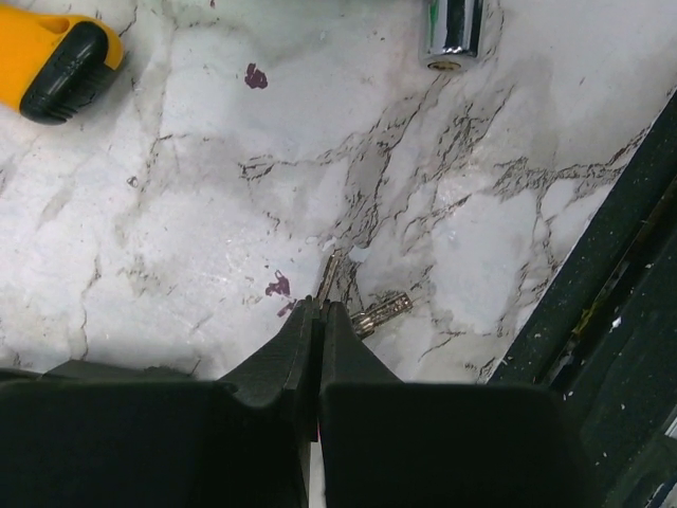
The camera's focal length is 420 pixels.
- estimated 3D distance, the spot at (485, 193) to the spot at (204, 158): 10.8 centimetres
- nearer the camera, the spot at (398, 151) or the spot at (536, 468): the spot at (536, 468)
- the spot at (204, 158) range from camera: 15.6 centimetres
